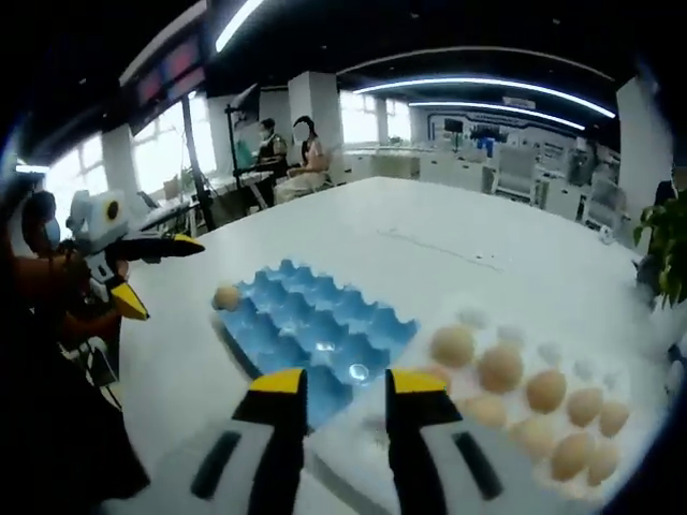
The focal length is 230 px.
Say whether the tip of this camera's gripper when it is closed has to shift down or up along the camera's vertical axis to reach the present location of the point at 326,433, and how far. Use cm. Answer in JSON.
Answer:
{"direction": "down", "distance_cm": 6.4}

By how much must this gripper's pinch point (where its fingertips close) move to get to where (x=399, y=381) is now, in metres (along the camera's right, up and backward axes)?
(0.012, 0.004, 0.039)

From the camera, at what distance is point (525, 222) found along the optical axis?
503mm

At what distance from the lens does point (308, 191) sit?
2.18m

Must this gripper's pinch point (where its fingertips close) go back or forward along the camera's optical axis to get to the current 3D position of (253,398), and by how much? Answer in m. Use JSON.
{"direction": "back", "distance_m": 0.058}

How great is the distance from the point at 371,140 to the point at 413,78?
2124 millimetres

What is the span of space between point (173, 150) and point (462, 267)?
4424 mm

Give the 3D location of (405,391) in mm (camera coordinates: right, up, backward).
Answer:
(24, -52, -81)

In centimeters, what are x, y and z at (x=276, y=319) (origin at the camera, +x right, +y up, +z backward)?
(-7.7, -5.9, -23.4)

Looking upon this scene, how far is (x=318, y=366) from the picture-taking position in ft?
0.58

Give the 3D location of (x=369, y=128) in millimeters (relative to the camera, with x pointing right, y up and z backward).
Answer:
(621, 3675, -5189)

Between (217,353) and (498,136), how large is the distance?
5773 mm

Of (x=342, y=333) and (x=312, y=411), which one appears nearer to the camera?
(x=312, y=411)

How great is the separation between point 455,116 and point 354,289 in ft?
24.14

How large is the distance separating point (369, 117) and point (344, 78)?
1454mm

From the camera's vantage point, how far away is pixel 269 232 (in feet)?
1.80

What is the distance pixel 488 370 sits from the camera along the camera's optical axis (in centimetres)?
14.0

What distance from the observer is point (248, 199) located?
1985 mm

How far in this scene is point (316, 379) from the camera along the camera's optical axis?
0.578ft

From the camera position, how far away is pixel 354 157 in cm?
310.2

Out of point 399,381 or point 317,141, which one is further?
point 317,141

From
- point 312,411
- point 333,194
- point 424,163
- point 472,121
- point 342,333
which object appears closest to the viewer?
point 312,411

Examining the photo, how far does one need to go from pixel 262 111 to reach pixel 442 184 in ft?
12.44

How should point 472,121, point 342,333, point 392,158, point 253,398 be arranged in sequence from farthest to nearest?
point 472,121, point 392,158, point 342,333, point 253,398

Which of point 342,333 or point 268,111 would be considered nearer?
point 342,333

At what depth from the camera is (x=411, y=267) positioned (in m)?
0.36

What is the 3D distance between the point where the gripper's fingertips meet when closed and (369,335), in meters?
0.09
